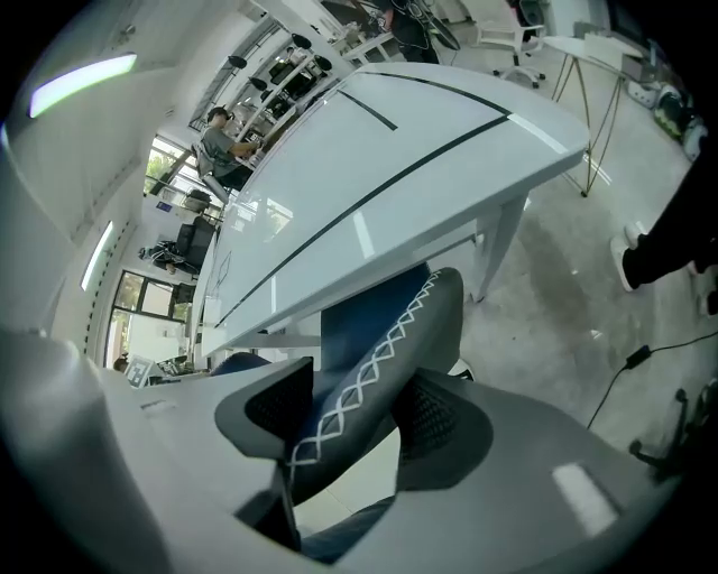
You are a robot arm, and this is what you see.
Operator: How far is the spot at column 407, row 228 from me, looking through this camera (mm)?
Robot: roughly 97 mm
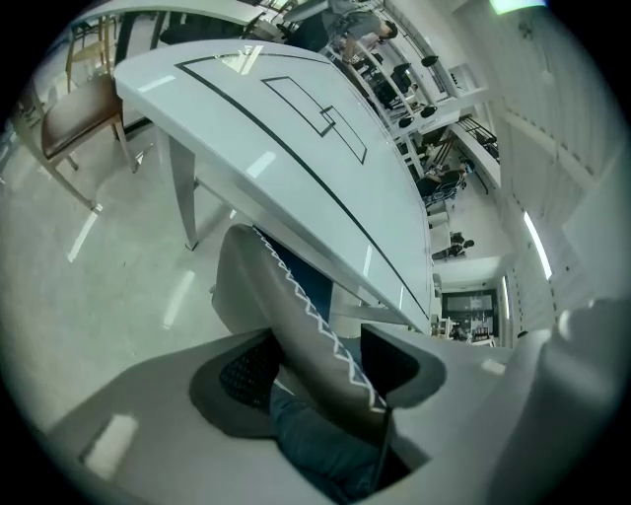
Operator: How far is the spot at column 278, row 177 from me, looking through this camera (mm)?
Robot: roughly 101 mm
